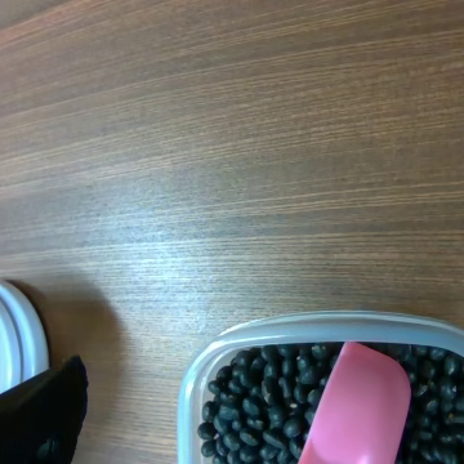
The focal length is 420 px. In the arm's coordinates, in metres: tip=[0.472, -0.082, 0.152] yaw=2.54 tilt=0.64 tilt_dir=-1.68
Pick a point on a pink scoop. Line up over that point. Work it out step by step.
Pink scoop: pixel (355, 433)
Where the gripper would land: (361, 337)
Offset right in the picture ≈ -0.001 m
Offset up in the picture ≈ -0.037 m
Picture right, in the arm's axes = (cos(yaw), sin(yaw)) = (cos(2.54), sin(2.54)) = (-0.824, 0.566)
Picture up, in the arm's axes = (-sin(yaw), cos(yaw)) = (-0.566, -0.824)
Move = offset right × picture right + offset up × picture up = -0.001 × (-0.824, 0.566) + (-0.037) × (-0.566, -0.824) = (0.022, 0.030) m
New position = tip + move = (0.472, -0.082) + (0.022, 0.030) = (0.494, -0.052) m
Distance to move = √(0.022² + 0.030²) = 0.037 m
Lined up already (within 0.02 m)? 0.037 ≥ 0.02, so no
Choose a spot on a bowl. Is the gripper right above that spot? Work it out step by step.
Bowl: pixel (326, 326)
Where the gripper would land: (361, 337)
Offset right in the picture ≈ -0.016 m
Offset up in the picture ≈ 0.004 m
Picture right, in the arm's axes = (cos(yaw), sin(yaw)) = (cos(2.54), sin(2.54)) = (-0.824, 0.566)
Picture up, in the arm's axes = (-sin(yaw), cos(yaw)) = (-0.566, -0.824)
Move = offset right × picture right + offset up × picture up = -0.016 × (-0.824, 0.566) + 0.004 × (-0.566, -0.824) = (0.011, -0.012) m
New position = tip + move = (0.472, -0.082) + (0.011, -0.012) = (0.483, -0.094) m
Distance to move = √(0.011² + (-0.012)²) = 0.016 m
Lined up (within 0.02 m)? 0.016 < 0.02, so yes
